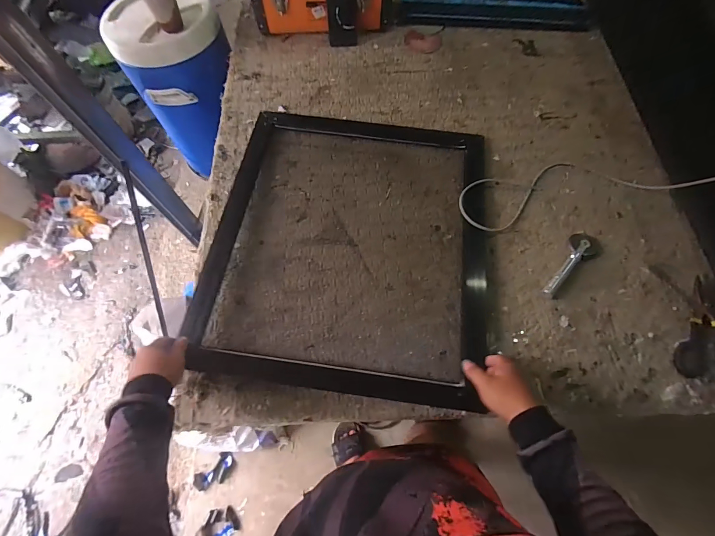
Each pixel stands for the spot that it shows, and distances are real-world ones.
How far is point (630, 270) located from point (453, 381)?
424mm

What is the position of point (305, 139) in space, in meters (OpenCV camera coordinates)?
(-0.121, -0.300, 0.793)

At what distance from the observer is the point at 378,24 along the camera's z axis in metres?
0.885

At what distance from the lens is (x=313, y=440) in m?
1.311

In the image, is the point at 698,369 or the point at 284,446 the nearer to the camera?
the point at 698,369

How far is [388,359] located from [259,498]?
0.996 meters

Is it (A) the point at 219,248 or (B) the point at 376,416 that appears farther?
(A) the point at 219,248

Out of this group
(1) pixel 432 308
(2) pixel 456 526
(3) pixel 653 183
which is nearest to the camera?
(2) pixel 456 526

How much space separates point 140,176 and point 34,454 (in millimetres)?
1284

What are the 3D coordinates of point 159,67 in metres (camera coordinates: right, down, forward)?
(-0.507, -0.513, 0.872)

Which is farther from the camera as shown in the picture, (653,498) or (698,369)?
(653,498)

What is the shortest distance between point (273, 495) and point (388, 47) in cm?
149.9

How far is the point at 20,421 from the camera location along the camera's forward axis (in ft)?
4.784

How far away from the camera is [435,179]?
2.485 feet

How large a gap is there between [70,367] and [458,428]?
1.717m

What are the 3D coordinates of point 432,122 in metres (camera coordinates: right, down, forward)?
(0.178, -0.346, 0.812)

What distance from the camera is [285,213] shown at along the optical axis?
72.4 centimetres

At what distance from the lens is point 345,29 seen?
87.6cm

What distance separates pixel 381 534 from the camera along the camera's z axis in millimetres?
281

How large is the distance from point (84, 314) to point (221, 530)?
1200 mm

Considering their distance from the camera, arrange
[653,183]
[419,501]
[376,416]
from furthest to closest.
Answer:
[653,183], [376,416], [419,501]

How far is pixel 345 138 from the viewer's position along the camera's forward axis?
0.800 meters

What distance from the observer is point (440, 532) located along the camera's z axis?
0.286 metres
